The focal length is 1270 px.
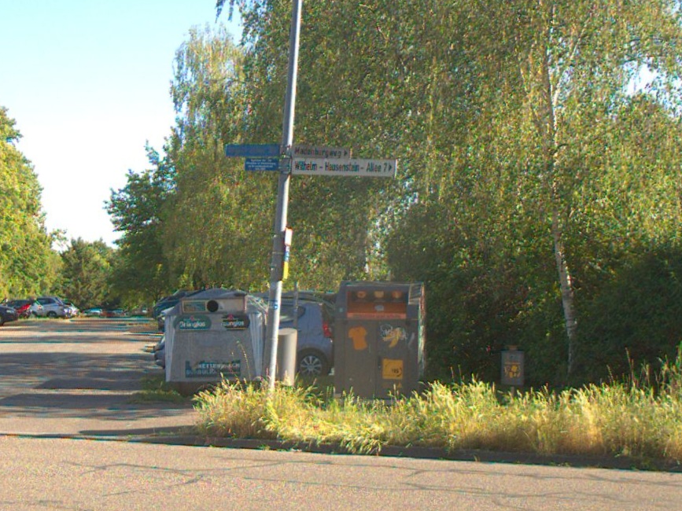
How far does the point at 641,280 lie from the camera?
19.1 meters

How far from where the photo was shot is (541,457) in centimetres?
1430

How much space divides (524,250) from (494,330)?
235 centimetres

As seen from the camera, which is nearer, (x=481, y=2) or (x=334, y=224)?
(x=481, y=2)

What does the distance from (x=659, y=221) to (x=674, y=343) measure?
169 cm

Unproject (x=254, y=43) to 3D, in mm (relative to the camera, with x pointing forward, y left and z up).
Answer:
(28717, 1952, 4555)

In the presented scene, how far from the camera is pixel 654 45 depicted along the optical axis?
25.3m

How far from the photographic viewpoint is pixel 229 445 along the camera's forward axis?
15237 mm

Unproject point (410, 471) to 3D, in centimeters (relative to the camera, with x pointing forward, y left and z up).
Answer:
(1282, -68, -206)

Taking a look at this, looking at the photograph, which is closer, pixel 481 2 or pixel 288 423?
pixel 288 423

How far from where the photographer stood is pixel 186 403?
1875cm

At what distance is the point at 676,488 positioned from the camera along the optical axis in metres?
12.0

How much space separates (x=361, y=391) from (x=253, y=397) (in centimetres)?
326

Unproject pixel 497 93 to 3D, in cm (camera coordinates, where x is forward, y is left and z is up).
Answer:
(1868, -222, 220)

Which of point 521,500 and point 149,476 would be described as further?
point 149,476

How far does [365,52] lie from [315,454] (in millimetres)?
12341

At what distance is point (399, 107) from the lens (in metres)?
25.2

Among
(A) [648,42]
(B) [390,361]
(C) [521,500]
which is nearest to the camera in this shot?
(C) [521,500]

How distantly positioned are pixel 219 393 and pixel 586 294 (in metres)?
7.78

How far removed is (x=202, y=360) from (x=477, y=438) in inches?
223

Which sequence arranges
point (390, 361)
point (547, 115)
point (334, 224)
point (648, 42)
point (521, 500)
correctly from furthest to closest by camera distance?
point (334, 224) > point (648, 42) > point (547, 115) > point (390, 361) > point (521, 500)

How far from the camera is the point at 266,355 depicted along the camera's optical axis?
1909cm

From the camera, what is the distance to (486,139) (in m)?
20.0
